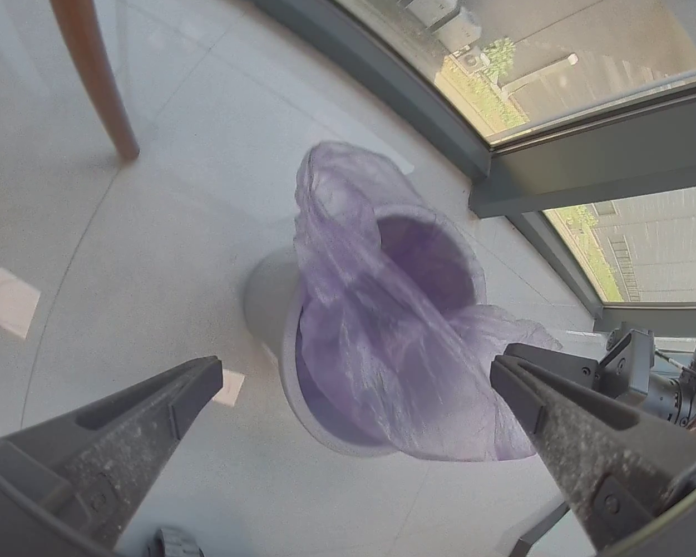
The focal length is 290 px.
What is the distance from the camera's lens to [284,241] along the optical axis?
43.3cm

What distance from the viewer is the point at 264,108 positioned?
0.394 metres

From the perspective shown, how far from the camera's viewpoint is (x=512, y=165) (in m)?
0.586

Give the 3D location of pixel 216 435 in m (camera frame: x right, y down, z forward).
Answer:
(-0.192, 0.240, 0.394)

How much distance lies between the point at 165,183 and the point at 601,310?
2.034 m

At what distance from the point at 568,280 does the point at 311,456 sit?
47.00 inches

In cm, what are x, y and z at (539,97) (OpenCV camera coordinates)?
(40.7, -35.9, 45.7)

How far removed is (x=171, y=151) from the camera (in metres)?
0.331

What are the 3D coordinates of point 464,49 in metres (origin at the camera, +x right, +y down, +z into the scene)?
(0.230, -0.430, 0.421)

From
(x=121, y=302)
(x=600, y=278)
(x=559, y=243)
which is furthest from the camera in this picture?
(x=600, y=278)

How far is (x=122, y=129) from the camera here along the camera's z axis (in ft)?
0.743

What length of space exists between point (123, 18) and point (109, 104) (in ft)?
0.904

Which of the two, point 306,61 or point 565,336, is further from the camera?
point 565,336

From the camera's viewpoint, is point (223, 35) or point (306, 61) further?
point (306, 61)

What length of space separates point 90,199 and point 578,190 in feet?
2.626

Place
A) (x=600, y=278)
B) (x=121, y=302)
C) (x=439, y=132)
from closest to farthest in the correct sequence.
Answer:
(x=121, y=302)
(x=439, y=132)
(x=600, y=278)

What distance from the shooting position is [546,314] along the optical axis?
3.190 feet

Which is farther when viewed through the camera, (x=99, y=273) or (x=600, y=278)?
(x=600, y=278)

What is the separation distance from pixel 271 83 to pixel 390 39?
26.9cm

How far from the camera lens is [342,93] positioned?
0.468 metres

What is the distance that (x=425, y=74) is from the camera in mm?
505

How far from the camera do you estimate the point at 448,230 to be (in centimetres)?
27.5

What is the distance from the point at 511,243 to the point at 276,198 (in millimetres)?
715
